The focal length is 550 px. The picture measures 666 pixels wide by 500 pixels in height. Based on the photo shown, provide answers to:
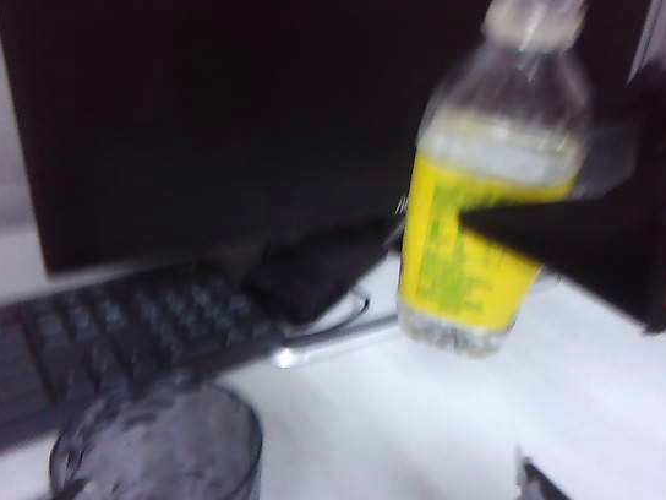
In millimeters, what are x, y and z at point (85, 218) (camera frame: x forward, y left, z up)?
(336, 145, 18)

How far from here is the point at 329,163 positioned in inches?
15.86

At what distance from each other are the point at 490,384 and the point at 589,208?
0.779 ft

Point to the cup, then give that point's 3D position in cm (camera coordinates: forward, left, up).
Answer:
[159,473], at (26.8, 8.3, -10.7)

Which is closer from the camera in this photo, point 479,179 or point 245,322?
point 479,179

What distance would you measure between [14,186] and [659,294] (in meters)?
0.400

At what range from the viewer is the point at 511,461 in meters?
0.340

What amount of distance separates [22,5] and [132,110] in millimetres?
69

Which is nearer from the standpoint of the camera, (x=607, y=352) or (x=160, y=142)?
(x=160, y=142)

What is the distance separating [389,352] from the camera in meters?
0.429

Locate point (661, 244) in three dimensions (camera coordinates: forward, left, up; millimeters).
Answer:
(178, -107, 2)

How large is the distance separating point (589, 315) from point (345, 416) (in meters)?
0.264

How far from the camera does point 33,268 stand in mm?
425

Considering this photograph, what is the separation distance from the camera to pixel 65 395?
1.099 ft

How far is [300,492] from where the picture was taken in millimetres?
311

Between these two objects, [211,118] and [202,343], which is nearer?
[211,118]

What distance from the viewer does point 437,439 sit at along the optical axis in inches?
13.90

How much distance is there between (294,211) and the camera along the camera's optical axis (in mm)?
409
